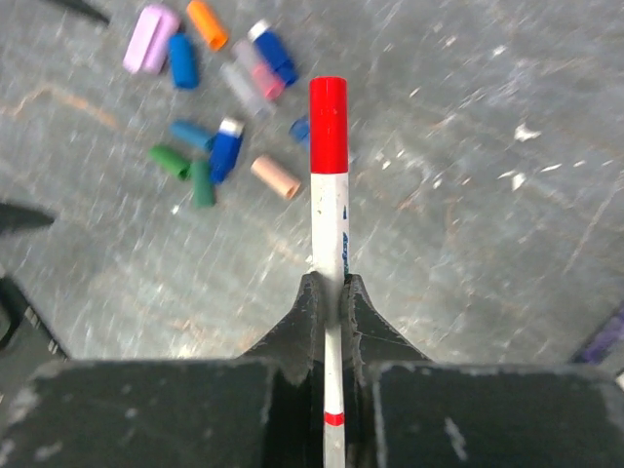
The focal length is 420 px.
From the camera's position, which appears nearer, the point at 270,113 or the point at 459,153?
the point at 459,153

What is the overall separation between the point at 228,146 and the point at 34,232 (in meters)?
0.200

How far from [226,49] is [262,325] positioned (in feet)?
0.597

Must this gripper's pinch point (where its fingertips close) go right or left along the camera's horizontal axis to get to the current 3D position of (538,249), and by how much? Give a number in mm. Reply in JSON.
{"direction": "right", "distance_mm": 112}

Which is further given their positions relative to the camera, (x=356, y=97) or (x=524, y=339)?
(x=356, y=97)

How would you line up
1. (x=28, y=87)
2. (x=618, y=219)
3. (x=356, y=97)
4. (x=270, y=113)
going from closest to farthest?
(x=618, y=219) < (x=356, y=97) < (x=270, y=113) < (x=28, y=87)

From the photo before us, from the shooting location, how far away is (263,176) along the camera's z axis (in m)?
0.265

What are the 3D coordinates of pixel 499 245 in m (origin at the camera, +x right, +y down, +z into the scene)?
(0.102, 0.006, 0.222)

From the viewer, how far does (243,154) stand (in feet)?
0.913

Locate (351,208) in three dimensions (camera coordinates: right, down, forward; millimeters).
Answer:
(24, -15, 253)

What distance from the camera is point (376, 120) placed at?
0.244 meters

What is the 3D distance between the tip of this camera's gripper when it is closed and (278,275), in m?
0.129

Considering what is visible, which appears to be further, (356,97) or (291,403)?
(356,97)

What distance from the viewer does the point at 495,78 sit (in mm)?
218

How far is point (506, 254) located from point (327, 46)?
16.0cm

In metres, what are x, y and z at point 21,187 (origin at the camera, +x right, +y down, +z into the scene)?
(-0.235, -0.038, 0.357)

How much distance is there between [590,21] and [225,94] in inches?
8.32

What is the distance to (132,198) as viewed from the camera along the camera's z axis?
0.315 m

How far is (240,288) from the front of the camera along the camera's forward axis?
28.6cm

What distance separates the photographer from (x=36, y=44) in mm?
341

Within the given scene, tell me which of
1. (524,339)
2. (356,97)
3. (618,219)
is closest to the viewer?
(618,219)

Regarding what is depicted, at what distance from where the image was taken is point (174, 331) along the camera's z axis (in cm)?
30.9

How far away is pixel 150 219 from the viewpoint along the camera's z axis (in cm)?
31.1

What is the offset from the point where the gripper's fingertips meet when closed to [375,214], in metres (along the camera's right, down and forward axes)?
(0.029, -0.028, 0.098)

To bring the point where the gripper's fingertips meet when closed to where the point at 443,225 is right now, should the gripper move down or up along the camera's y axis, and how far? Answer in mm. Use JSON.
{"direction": "up", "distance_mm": 22}

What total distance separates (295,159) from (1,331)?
0.294 meters

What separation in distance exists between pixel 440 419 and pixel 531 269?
8.47 inches
